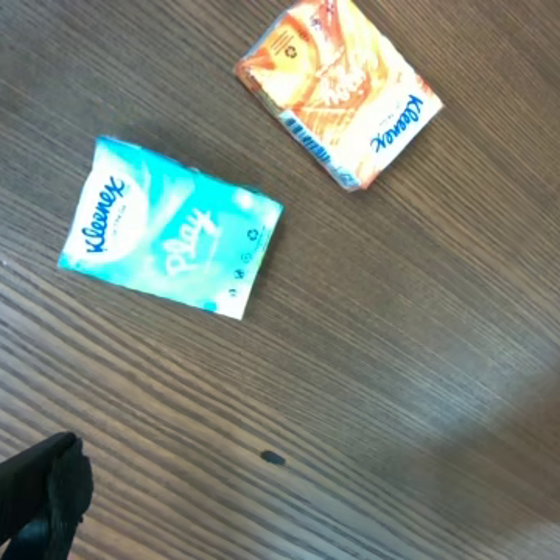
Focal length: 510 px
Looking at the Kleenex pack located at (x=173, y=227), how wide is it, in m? ~0.069 m
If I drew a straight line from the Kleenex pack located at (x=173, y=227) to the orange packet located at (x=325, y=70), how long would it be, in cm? ~8.7 cm
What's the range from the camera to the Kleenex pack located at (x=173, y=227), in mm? ~191 mm
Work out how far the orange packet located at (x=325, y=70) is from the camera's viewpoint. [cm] ~20.2 cm
